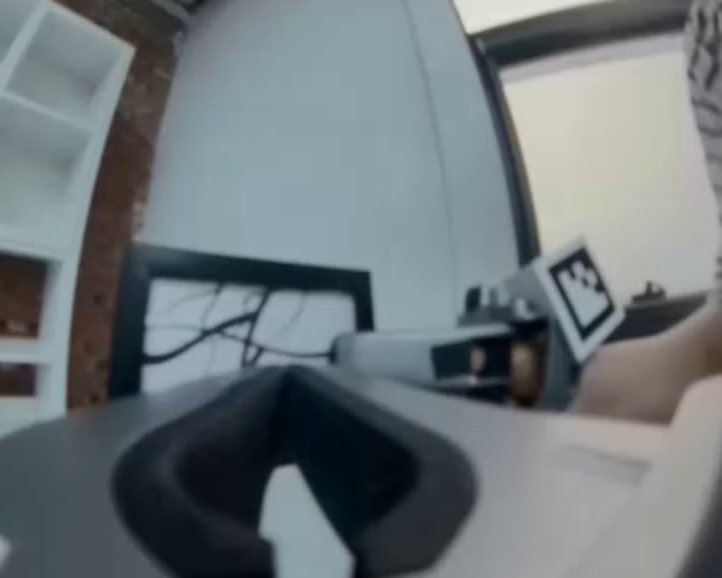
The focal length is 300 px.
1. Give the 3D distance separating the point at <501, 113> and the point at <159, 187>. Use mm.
1146 mm
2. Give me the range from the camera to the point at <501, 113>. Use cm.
68.2 cm
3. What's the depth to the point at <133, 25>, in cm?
71.1 cm
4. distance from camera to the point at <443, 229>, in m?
0.515 m
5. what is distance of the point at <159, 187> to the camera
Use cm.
90.5 cm
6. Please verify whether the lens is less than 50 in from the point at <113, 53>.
Yes
